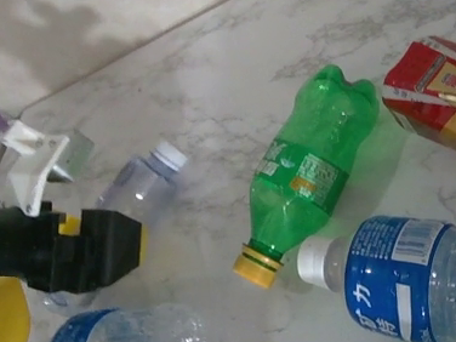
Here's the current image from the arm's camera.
Prompt: In gripper-forward terms, how far away is the green bottle from the tips?
Response: 204 mm

Prompt: Could you work out how far sideways the hand has to go to line up with the green bottle?
Response: Right by 27 mm

